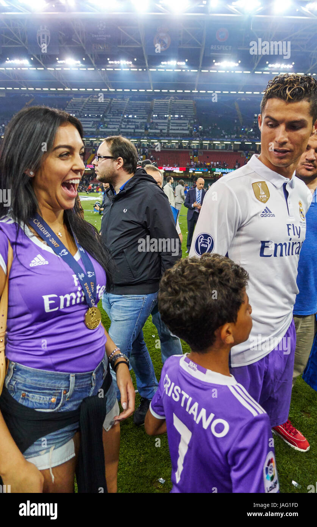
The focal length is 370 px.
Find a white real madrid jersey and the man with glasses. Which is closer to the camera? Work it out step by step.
White real madrid jersey: at (257, 245), depth ≈ 123.3 cm
Man with glasses: at (135, 253), depth ≈ 185.3 cm
Compare the depths: 123.3 < 185.3
Answer: white real madrid jersey
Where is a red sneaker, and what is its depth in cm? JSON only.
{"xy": [291, 436], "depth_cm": 193.0}
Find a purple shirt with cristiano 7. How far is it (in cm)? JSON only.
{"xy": [214, 432], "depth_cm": 92.8}
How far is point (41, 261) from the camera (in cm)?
101.6
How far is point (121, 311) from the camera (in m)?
1.834
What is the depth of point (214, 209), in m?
1.201
